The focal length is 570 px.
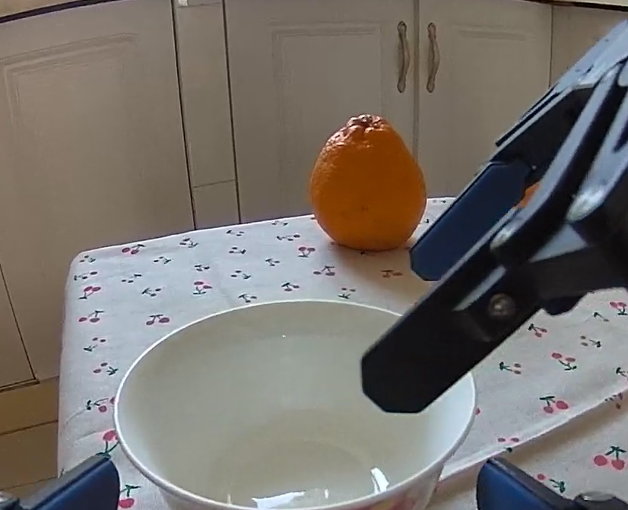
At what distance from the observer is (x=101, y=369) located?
27.6cm

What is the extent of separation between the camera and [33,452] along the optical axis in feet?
3.237

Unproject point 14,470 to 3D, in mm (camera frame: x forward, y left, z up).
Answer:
(939, 590, -407)

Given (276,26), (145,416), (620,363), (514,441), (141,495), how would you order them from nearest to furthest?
(145,416), (141,495), (514,441), (620,363), (276,26)

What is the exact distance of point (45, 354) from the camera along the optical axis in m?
1.013

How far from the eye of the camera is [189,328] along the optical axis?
20.3cm

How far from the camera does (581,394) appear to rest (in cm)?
24.8

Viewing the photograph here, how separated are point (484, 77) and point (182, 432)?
1157mm

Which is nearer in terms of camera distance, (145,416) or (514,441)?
(145,416)

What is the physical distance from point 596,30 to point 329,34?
23.17 inches

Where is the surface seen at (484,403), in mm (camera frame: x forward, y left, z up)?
(246, -79, -67)

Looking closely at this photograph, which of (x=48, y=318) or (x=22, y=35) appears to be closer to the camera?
(x=22, y=35)

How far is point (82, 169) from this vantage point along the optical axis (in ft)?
3.042

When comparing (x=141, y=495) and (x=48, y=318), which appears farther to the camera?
(x=48, y=318)

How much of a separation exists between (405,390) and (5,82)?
93.4cm

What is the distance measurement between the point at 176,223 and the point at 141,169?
0.124 m

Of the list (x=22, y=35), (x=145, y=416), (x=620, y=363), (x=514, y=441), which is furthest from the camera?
(x=22, y=35)

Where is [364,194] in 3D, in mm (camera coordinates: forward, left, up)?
(377, -34, 40)

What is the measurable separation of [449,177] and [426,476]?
1.152 metres

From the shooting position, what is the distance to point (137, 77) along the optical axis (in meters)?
0.908

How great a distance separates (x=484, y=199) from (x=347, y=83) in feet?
2.972

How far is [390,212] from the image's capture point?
0.384 metres

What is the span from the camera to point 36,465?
3.141 ft
